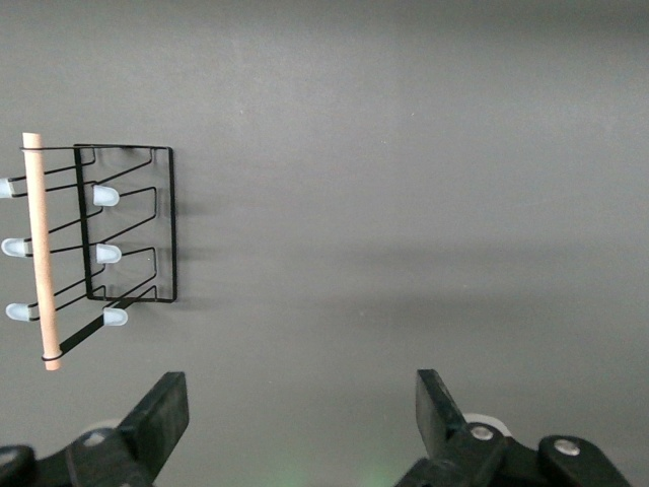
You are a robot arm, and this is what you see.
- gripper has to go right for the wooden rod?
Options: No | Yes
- No
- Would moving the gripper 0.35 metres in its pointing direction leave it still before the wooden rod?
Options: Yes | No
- No
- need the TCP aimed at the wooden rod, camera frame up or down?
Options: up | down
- up
